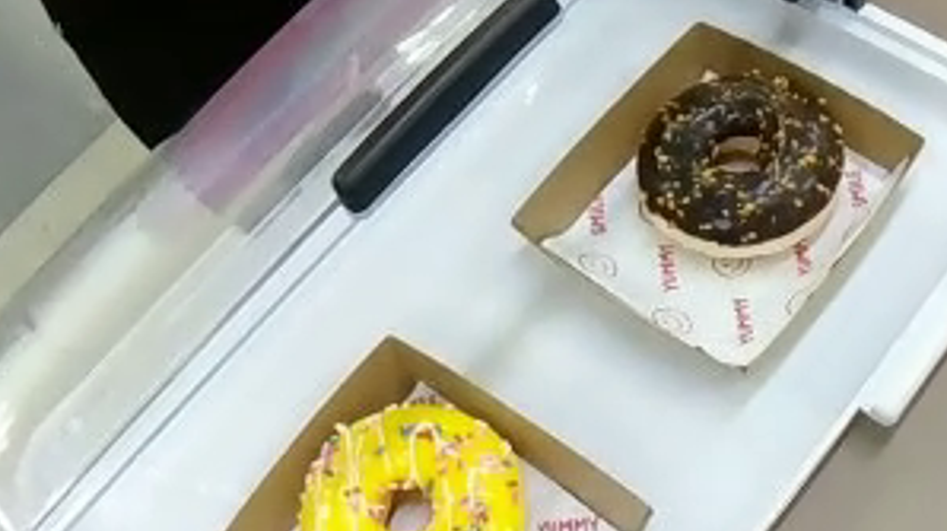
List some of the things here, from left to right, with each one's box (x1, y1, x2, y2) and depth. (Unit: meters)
cardboard food tray: [512, 22, 922, 372], 0.536 m
chocolate donut: [636, 73, 845, 258], 0.527 m

